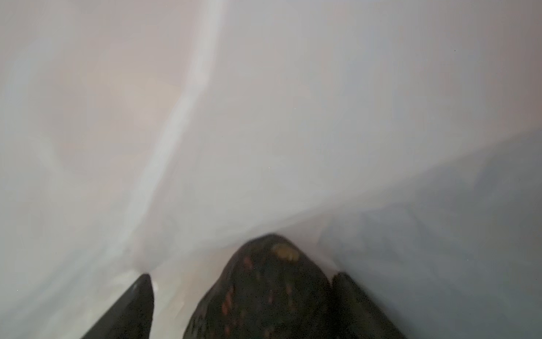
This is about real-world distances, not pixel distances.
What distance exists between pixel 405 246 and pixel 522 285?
0.024 m

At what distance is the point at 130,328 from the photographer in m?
0.075

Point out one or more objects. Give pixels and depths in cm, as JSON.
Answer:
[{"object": "near-black fruit", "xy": [261, 312], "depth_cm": 7.9}]

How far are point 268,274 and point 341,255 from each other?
0.106 feet

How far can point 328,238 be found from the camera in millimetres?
104

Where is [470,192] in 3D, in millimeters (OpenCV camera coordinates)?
(51, 5, 70)

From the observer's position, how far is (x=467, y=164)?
0.231ft

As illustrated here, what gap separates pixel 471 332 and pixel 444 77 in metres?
0.063

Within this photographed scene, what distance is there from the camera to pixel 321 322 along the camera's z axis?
0.085 meters

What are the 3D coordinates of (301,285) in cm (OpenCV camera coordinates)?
(0.9, 3.5, 8.4)

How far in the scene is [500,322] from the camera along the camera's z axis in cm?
6.8

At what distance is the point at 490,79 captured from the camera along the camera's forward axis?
0.067 m

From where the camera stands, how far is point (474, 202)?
70mm

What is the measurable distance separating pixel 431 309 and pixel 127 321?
8.8cm

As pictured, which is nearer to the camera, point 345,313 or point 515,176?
point 515,176

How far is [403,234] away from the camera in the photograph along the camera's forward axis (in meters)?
0.083

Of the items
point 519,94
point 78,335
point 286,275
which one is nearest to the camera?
point 519,94

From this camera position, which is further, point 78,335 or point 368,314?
point 78,335
